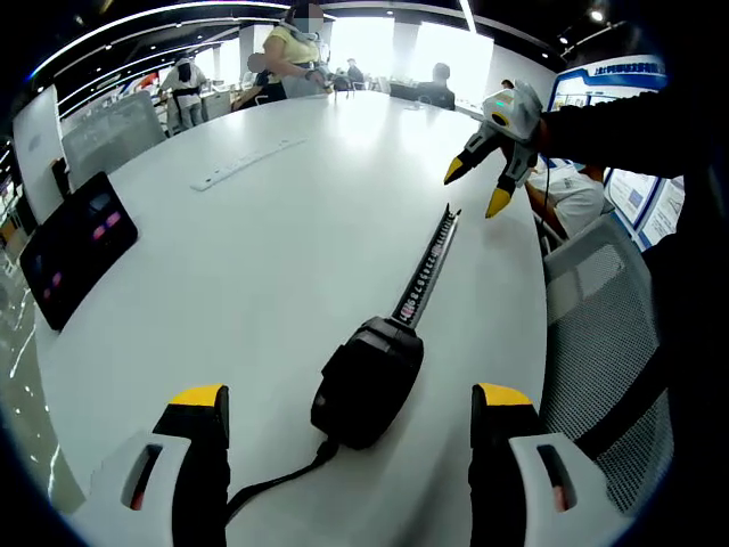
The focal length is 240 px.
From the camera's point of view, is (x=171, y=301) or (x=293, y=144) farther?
(x=293, y=144)

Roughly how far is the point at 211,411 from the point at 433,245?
29.2cm

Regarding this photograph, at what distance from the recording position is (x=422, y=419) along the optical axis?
179 millimetres

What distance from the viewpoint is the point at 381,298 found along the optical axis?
25.4cm

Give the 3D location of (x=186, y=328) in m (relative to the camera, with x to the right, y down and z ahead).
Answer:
(-0.176, 0.051, 0.196)

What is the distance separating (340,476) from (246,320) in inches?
6.48

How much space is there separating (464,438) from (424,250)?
0.23 meters

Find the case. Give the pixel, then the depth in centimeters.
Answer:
(367, 380), 11.1 centimeters

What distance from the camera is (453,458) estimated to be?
0.15 metres

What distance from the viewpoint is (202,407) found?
0.07m

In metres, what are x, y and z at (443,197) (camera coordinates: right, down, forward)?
(0.157, -0.152, 0.417)

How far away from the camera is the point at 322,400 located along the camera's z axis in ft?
0.36

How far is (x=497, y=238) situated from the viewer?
0.36 metres

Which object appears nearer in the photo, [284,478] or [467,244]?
[284,478]

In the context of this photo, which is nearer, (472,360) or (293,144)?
(472,360)

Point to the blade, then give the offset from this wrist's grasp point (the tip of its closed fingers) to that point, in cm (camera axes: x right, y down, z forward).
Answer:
[427, 275], offset (7.3, -6.2, 14.9)

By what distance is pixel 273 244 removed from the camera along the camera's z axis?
28.5 centimetres

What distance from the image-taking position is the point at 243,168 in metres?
0.42

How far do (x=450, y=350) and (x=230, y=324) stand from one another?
22.0 centimetres
